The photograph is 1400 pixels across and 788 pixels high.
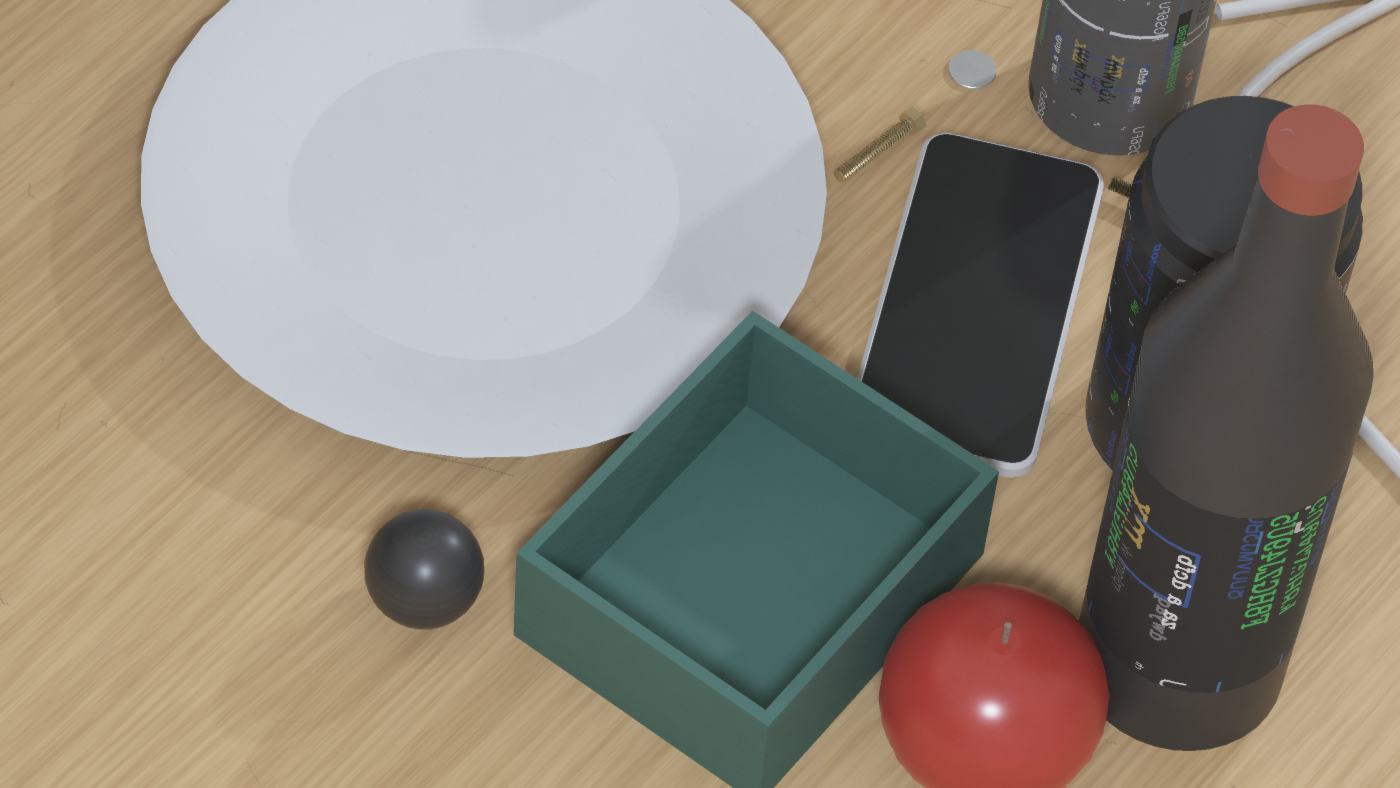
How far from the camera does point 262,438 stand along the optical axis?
166.8 cm

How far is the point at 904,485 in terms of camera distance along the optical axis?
1.649 metres

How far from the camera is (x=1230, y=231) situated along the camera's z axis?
1555 mm

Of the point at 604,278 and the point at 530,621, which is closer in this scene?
the point at 530,621

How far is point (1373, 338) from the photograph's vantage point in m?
1.721

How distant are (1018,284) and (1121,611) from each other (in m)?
0.193

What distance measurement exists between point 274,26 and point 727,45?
6.92 inches

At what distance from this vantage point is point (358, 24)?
5.805 feet

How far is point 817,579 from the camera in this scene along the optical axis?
164.2 centimetres

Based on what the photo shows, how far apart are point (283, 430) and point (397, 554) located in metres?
0.099

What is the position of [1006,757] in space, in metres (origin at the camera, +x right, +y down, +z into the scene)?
(0.104, 0.123, 1.543)

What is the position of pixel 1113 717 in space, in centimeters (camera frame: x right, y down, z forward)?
(14.7, 11.5, 161.3)

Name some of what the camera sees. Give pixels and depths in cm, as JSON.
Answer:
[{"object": "coin", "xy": [972, 70], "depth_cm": 178.3}, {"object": "bolt", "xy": [882, 143], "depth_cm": 175.4}]

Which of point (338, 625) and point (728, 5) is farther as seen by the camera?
point (728, 5)

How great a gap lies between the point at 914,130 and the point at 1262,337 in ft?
1.143

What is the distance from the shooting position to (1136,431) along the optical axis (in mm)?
1497

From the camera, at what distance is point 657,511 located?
1655 millimetres
